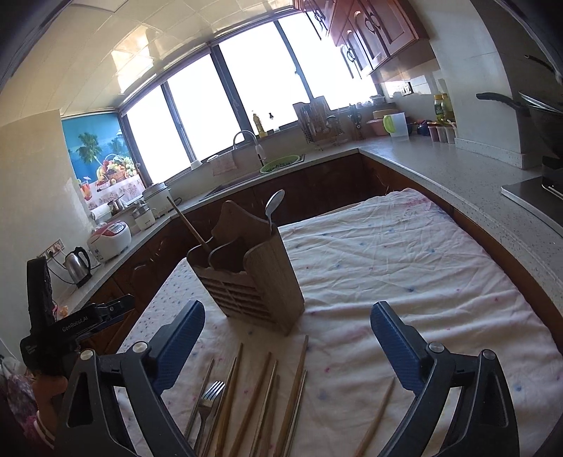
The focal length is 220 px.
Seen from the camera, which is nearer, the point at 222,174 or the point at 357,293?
the point at 357,293

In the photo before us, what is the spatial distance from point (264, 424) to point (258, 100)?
2145mm

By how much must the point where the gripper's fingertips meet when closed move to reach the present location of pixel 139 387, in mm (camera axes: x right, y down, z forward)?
(-47, 10, -85)

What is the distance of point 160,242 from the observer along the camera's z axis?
4.452ft

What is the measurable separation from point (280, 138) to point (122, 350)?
175.1 cm

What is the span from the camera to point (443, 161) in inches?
20.12

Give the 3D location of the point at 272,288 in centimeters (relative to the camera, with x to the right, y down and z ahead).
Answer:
(-1.7, 5.8, 26.3)

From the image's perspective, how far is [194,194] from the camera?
1.982 m

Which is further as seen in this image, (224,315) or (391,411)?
(224,315)

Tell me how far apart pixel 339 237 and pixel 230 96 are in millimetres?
1928

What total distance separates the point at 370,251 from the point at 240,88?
6.616 feet

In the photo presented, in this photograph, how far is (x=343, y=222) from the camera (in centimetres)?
51.3

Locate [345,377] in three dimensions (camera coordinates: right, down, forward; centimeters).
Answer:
(6.5, 15.1, 20.0)

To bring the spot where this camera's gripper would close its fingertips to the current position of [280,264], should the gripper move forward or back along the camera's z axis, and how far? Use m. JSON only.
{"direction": "forward", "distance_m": 0.145}

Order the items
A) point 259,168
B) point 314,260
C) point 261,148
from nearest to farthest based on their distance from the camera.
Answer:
point 314,260 → point 261,148 → point 259,168

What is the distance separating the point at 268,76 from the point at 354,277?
2017 millimetres

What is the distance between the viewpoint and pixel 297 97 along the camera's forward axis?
5.400ft

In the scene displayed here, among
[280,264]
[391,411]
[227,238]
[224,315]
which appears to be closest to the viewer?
[391,411]

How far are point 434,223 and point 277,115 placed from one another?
1.795 meters

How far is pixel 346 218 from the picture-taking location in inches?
20.41

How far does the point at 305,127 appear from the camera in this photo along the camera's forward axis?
1.445 metres

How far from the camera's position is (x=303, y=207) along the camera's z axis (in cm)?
137.9

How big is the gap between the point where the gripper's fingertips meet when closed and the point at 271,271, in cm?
13.3

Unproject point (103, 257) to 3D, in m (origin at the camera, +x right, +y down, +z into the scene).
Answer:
(-1.184, 0.103, 1.037)

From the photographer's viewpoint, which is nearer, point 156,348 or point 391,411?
point 156,348

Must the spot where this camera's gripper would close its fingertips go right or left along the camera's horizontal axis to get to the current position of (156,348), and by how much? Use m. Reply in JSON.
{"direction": "left", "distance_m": 0.054}

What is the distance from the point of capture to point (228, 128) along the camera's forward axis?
184.7 centimetres
